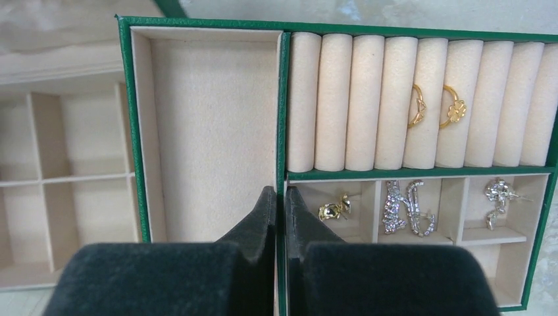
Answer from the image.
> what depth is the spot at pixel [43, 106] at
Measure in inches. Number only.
10.0
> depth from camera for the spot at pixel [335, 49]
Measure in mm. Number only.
122
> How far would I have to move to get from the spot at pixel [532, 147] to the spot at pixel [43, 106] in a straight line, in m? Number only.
0.358
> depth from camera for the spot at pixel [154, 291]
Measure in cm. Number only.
3.0
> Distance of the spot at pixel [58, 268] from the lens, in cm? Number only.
25.5
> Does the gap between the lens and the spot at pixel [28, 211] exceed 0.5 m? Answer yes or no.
No
